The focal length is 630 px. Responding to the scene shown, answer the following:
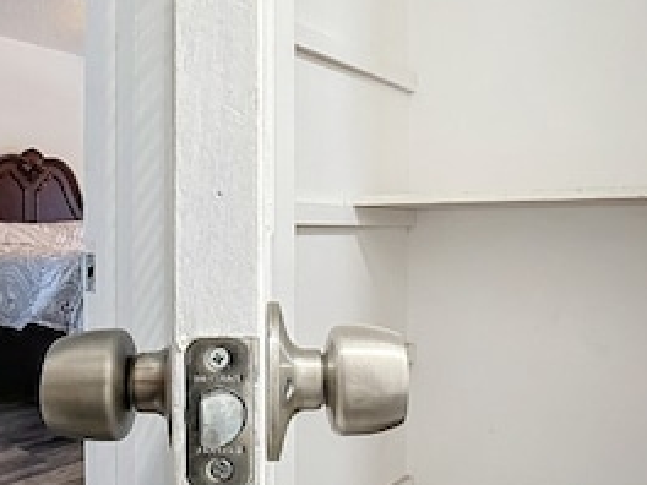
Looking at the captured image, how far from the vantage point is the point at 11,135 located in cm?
433

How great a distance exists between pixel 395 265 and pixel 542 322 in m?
0.34

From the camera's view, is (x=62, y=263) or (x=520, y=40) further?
(x=62, y=263)

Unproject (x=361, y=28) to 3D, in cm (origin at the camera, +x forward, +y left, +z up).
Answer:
(135, -8, 46)

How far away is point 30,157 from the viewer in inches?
173

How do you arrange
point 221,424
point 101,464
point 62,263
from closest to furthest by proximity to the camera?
1. point 221,424
2. point 101,464
3. point 62,263

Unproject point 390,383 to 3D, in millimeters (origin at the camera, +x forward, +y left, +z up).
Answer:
(301, -31, -68)

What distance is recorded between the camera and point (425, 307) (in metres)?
1.50

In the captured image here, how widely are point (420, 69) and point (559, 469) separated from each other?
95cm

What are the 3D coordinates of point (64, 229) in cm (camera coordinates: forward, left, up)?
(421, 176, 9)

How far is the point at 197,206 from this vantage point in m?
0.28

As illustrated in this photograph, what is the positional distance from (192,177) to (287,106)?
0.61m

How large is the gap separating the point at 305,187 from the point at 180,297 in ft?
2.95

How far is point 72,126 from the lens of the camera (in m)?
4.72

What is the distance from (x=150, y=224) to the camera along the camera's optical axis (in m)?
0.46

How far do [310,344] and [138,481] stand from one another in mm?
385

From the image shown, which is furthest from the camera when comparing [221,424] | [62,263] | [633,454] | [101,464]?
[62,263]

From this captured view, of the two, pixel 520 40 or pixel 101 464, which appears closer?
pixel 101 464

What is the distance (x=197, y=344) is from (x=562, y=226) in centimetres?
121

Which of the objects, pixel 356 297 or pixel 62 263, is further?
pixel 62 263

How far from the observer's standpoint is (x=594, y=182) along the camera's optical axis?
132 centimetres

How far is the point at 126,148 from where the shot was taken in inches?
33.2

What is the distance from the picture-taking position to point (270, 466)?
0.91 ft
